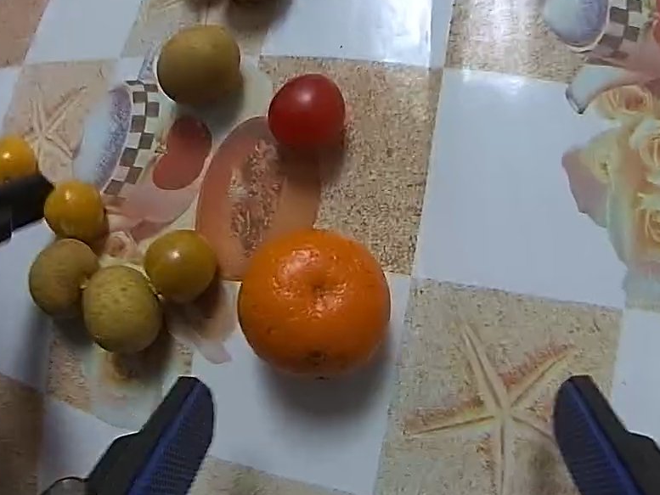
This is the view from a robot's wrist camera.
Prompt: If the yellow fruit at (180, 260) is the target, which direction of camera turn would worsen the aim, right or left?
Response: Right.

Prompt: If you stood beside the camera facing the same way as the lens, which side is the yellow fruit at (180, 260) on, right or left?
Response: Left.

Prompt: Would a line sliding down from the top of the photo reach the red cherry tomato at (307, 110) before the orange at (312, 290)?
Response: Yes.

